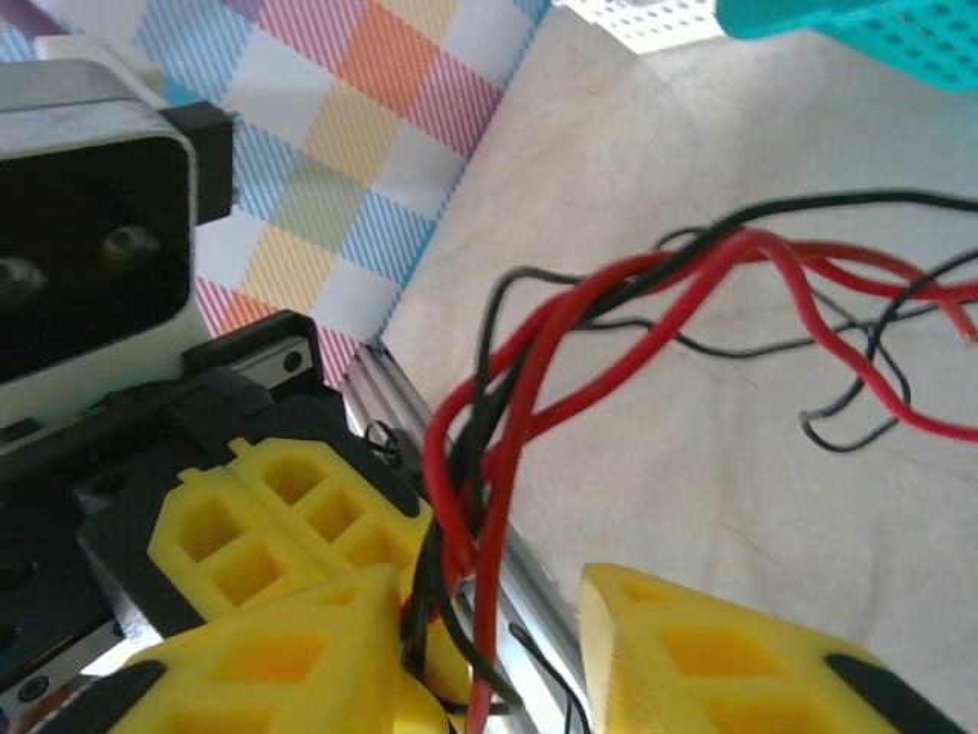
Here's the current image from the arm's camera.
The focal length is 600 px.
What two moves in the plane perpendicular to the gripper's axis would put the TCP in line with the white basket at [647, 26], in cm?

right by 11.1cm / up by 10.3cm

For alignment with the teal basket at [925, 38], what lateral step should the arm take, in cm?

right by 15.3cm

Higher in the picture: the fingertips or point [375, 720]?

the fingertips

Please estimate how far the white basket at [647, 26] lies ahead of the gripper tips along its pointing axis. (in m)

0.406m

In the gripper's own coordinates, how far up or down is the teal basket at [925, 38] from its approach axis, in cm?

up by 8.4cm

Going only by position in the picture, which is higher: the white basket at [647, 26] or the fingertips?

the white basket at [647, 26]

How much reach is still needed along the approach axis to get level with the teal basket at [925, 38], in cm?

17.1cm

